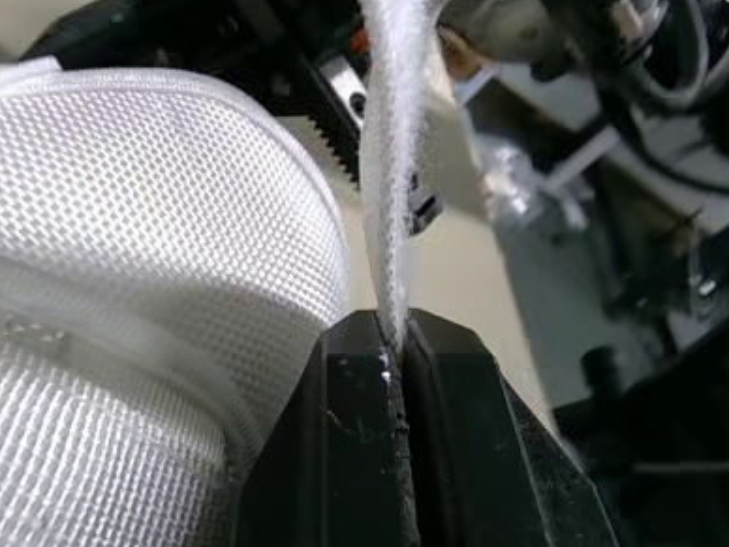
Order pixel (0, 188) and pixel (489, 262) by distance to the camera: which is closest? pixel (0, 188)
I'd like the distance from the camera to pixel (132, 46). Measure in cm. Number only. 15.3
How far off is pixel (77, 121) from whoever took this picture (cm)? Number only. 9.2
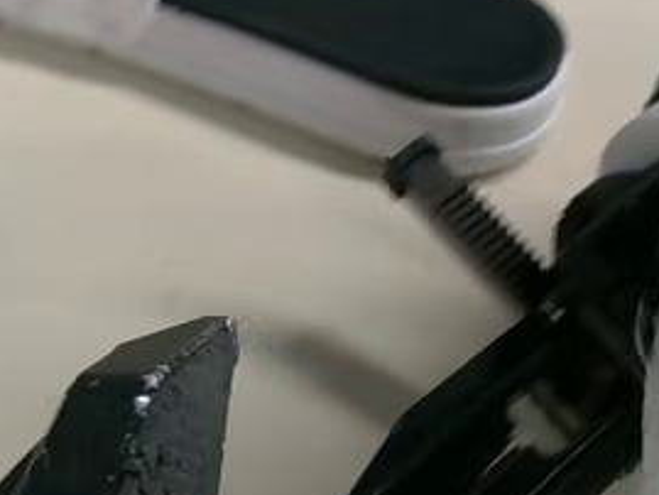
Order pixel (184, 493) and pixel (471, 256) by distance to the camera: which is closest? pixel (184, 493)
I'd like the distance from the camera to pixel (211, 329). Measure in cm. Number only. 9.4
How far off is pixel (197, 20) from whoever took this picture (cm)? Number only. 26.9
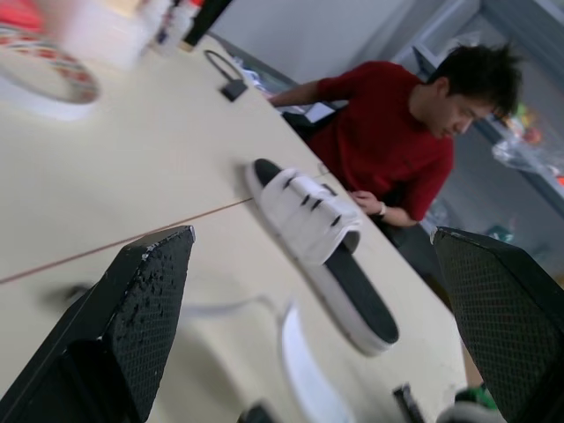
Order pixel (492, 283) and the red shirt located at (397, 150) by distance to the camera: which is closest? pixel (492, 283)
I'd like the distance from the camera to pixel (220, 381). Measure in cm. Number only. 20.7
How far off is pixel (493, 67) from whoever took this picture (cm)? Number only. 84.5
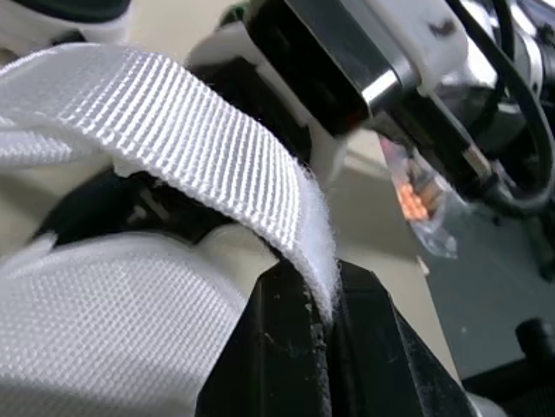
I'd like the distance from the camera to the loose white webbing strap located at (175, 129). Measure in cm. Number only. 7.6
How far off is pixel (195, 154) from whoever took this picture (cm)? Number only. 7.5
